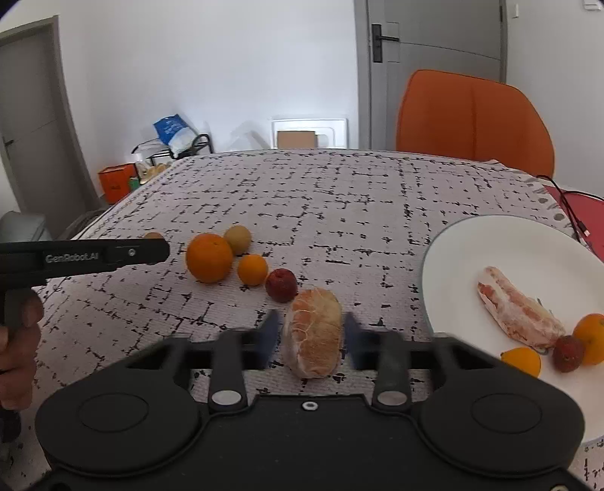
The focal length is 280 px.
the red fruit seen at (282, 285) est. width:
2.3 centimeters
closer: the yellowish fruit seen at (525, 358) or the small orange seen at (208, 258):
the yellowish fruit
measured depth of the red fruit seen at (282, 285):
20.1 centimeters
